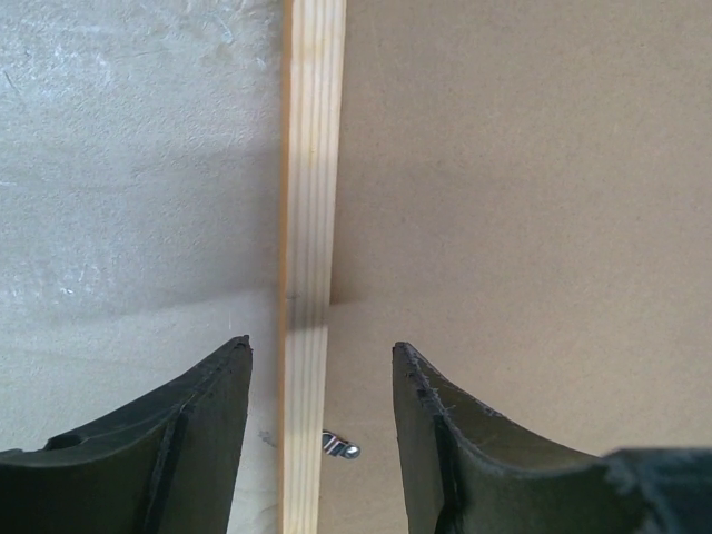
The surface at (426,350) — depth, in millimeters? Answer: around 199 mm
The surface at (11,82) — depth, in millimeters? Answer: around 125 mm
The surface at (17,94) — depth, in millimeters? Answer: around 127 mm
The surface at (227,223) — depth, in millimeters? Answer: around 156 mm
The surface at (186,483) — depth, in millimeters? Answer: around 83 mm
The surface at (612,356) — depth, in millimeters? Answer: around 232 mm
